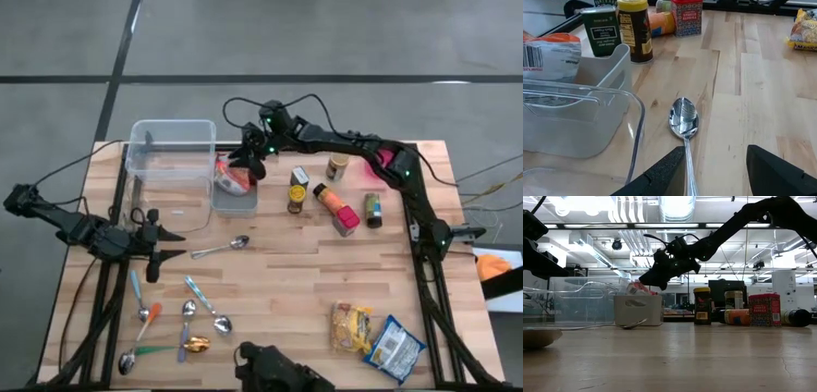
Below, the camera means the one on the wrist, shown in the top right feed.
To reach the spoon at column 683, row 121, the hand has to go left.
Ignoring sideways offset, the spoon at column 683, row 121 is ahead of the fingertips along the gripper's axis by 6.2 inches.
